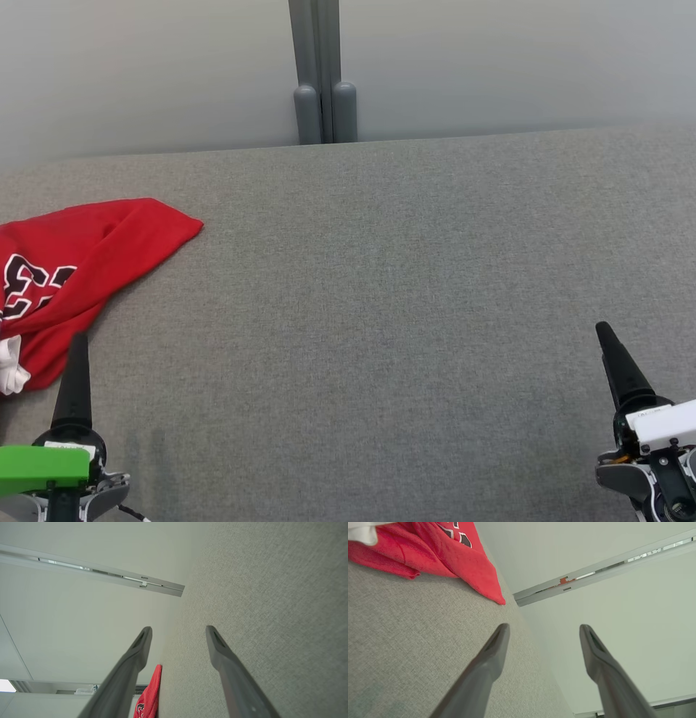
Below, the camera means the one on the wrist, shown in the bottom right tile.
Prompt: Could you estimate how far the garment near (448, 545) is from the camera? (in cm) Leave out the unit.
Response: 18.5

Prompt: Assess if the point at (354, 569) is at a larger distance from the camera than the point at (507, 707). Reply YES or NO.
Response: NO

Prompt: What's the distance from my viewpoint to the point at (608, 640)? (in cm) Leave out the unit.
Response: 83.5

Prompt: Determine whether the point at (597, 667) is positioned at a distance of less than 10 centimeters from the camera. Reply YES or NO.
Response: YES

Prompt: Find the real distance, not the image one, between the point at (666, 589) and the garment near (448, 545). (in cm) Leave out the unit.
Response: 85.0

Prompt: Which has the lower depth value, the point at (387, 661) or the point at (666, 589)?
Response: point at (387, 661)

